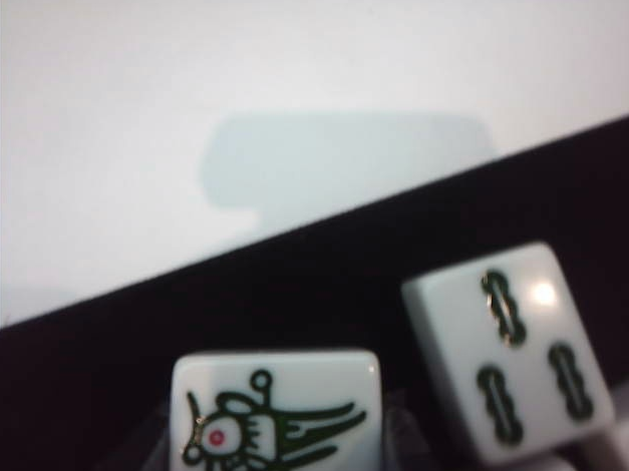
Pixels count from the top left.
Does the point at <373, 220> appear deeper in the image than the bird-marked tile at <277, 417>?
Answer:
yes
